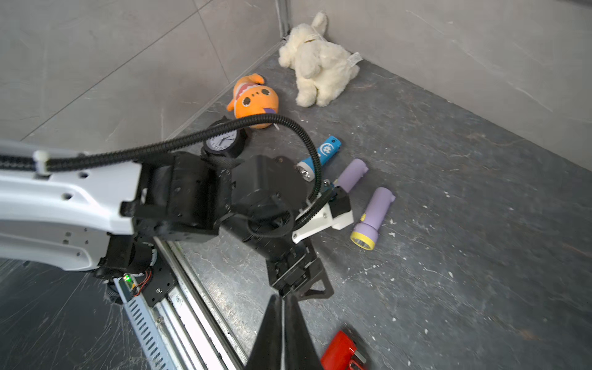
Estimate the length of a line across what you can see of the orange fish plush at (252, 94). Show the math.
True size ≈ 10.6 cm
Opposite edges: (233, 97), (275, 92)
Size in pixels = √((275 - 233)² + (97 - 92)²) = 42 px
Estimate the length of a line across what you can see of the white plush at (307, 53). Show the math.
True size ≈ 21.4 cm
Opposite edges: (292, 29), (335, 97)
Size in pixels = √((335 - 292)² + (97 - 29)²) = 80 px
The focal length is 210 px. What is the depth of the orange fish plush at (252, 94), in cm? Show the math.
Depth = focal length · true size / size in pixels = 210 · 10.6 / 42 = 53.0 cm
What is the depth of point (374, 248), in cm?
41.6
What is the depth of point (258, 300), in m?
0.42
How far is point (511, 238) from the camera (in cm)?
38.4
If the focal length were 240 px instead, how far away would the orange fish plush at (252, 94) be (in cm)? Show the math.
Depth = focal length · true size / size in pixels = 240 · 10.6 / 42 = 60.6 cm
